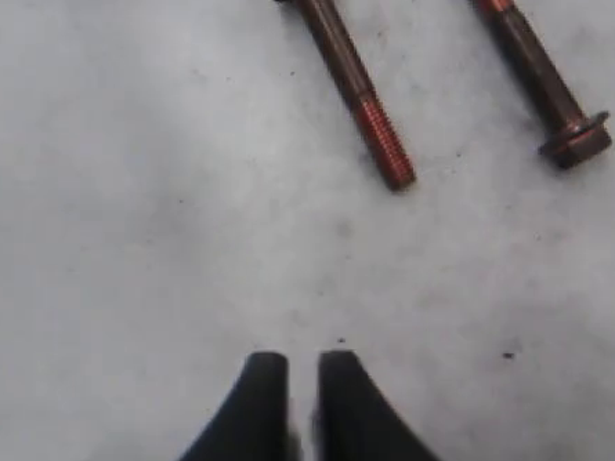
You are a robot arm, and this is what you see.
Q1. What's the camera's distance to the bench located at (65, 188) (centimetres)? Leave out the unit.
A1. 20

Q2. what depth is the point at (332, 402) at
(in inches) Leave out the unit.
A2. 4

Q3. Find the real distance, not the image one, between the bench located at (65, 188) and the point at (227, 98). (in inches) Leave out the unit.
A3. 2

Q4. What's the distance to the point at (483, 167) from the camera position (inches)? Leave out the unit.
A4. 8

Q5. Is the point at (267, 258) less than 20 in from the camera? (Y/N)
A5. Y

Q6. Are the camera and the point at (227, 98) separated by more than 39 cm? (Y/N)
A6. N

